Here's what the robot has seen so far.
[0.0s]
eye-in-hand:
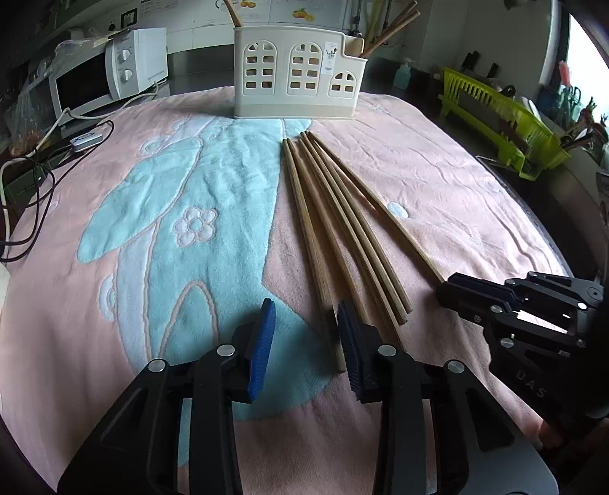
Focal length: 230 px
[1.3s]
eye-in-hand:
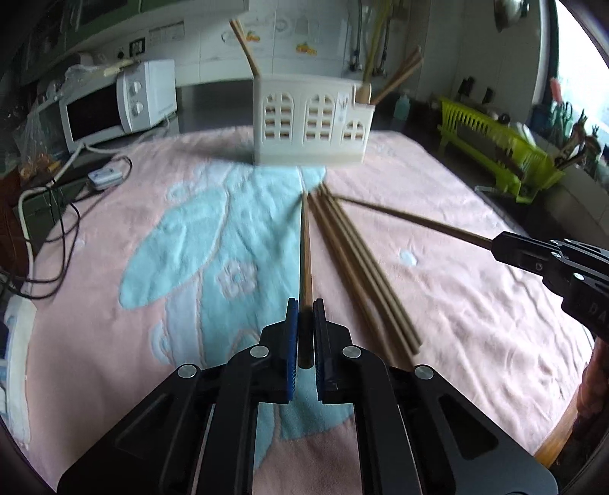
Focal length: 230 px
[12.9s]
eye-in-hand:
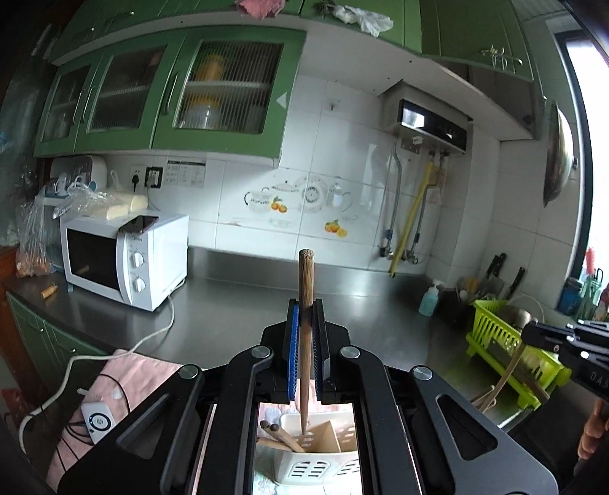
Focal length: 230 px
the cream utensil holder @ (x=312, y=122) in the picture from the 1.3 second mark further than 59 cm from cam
no
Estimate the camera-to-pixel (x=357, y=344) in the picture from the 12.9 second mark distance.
roughly 65.0 cm
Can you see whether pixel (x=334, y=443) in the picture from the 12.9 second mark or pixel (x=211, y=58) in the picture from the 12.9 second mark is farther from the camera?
pixel (x=211, y=58) in the picture from the 12.9 second mark
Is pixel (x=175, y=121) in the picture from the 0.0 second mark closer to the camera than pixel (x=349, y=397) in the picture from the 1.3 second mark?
no
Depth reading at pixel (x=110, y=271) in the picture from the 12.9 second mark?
roughly 51.1 cm
